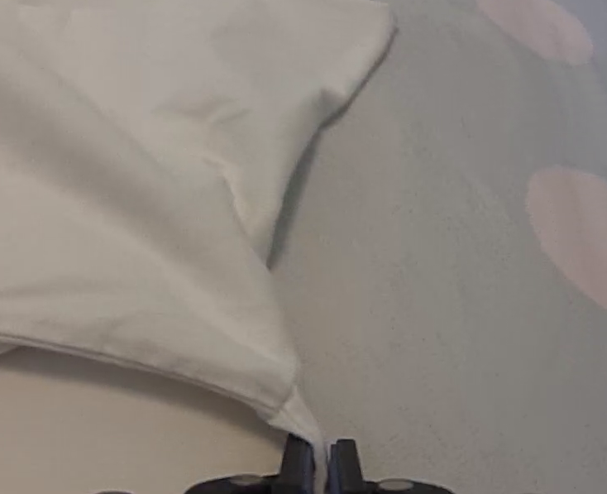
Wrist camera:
From the viewpoint of this photo, the point at (15, 362) is 6 inches away.
The point at (218, 145) lies at a distance from the point at (394, 376) of about 4 inches.
The point at (500, 383) has a depth from the camera of 7 inches.
